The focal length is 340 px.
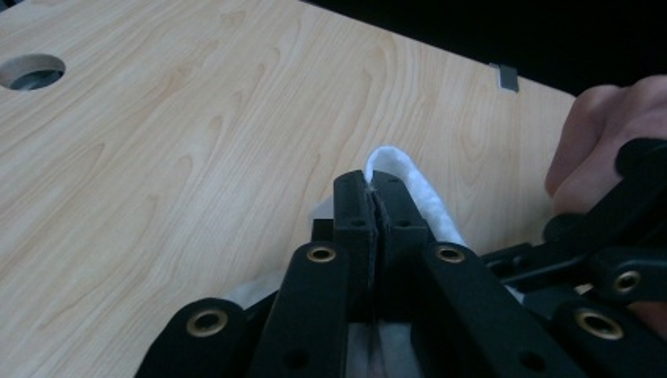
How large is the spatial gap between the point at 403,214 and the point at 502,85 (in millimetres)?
371

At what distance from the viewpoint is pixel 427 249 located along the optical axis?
0.07 meters

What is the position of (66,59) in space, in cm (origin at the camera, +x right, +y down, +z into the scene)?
(-24.2, -11.8, 30.9)

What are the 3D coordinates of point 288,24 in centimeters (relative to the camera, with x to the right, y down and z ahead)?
(-5.0, -19.0, 39.3)

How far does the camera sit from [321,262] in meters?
0.07

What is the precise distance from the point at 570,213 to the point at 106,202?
27.4 centimetres

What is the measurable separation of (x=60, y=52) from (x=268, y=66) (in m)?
0.19

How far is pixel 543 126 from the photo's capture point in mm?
354

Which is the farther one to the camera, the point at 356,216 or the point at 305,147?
the point at 305,147

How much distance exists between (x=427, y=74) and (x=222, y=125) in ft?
0.75

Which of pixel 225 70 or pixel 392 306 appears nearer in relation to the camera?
pixel 392 306

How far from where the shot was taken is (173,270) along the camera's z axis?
0.22m

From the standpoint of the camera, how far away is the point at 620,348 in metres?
0.05

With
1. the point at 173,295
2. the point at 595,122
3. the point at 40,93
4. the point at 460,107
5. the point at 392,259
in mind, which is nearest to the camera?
the point at 392,259

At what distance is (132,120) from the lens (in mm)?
281

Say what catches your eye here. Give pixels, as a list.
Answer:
- white wipe [420,196]

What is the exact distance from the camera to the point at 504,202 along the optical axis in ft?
0.95

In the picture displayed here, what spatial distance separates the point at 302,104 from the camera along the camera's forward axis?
12.62 inches
